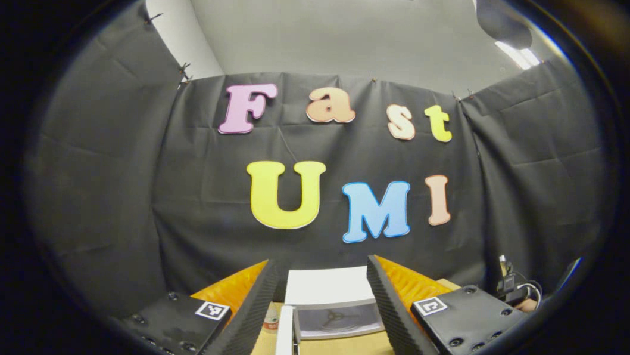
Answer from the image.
Operator: the point at (228, 269) further than 120 cm from cam
Answer yes or no.
Robot: No
Operator: is the point at (369, 107) behind the point at (393, 46) depth-wise
Answer yes or no.
Robot: No
Operator: Which is the more faraway one, the point at (417, 123) or the point at (240, 168)?
Robot: The point at (417, 123)
Operator: What's the depth of the point at (249, 156) in this frame?
Robot: About 86.4 cm
